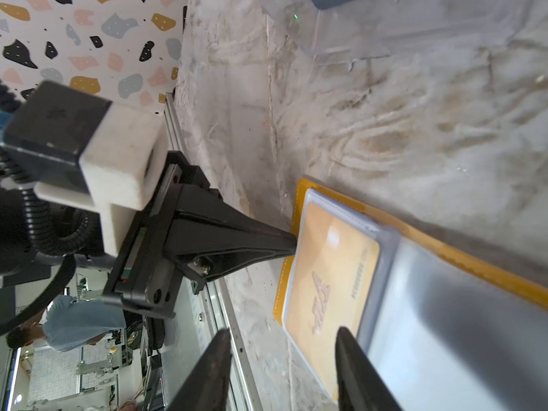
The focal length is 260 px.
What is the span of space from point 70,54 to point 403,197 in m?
0.608

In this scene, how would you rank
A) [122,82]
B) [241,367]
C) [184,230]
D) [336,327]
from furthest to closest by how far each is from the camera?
[122,82] > [241,367] > [184,230] > [336,327]

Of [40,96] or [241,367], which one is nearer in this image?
[40,96]

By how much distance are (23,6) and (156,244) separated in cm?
51.7

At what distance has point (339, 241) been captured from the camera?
0.135 meters

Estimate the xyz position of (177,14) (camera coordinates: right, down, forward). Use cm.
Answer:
(-18.0, -33.7, 48.0)

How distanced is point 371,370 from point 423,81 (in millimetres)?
105

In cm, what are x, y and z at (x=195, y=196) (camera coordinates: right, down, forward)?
(-5.1, -0.6, 17.2)

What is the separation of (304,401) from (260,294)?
0.265 feet

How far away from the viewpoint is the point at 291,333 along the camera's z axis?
0.575 ft

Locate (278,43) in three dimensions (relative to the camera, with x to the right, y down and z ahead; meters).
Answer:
(0.003, -0.119, 0.199)

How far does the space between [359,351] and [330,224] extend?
0.069 m

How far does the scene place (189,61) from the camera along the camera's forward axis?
0.412 metres

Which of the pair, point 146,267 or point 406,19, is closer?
point 406,19

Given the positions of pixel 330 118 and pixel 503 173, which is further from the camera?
pixel 330 118

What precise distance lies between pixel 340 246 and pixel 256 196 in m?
0.116

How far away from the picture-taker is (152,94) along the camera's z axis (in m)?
0.566

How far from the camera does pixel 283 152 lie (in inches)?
7.81

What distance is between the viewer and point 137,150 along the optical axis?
10.5cm

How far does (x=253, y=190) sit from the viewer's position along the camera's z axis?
9.52 inches

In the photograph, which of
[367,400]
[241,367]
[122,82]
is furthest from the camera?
[122,82]

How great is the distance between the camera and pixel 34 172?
10.8cm

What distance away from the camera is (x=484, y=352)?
0.088 metres
